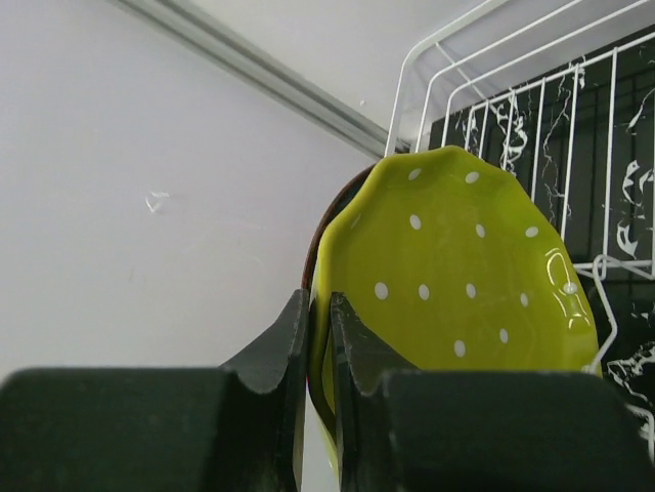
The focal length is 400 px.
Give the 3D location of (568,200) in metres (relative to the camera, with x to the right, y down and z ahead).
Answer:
(0.209, -0.043, 0.346)

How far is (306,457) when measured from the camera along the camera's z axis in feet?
1.511

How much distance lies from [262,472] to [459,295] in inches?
6.40

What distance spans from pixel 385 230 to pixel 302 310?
76mm

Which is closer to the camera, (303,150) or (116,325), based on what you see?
(116,325)

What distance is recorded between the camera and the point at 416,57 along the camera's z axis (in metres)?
0.413

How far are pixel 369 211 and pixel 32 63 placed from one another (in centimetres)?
35.0

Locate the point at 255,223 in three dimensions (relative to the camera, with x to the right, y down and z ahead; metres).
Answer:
(-0.083, -0.029, 0.453)

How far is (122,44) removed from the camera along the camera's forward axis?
38.4cm

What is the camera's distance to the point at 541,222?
23.2 cm

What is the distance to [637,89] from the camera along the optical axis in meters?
0.328

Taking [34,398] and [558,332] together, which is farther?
[558,332]

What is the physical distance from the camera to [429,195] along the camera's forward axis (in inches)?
8.03

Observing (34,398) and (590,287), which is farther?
(590,287)

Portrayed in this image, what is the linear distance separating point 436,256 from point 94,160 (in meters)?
0.324

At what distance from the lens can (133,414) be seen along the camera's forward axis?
3.1 cm

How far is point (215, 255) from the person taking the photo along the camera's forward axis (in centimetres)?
42.1

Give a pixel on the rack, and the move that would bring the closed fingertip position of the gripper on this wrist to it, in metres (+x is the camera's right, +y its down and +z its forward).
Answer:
(532, 114), offset (0.208, -0.156, 0.251)
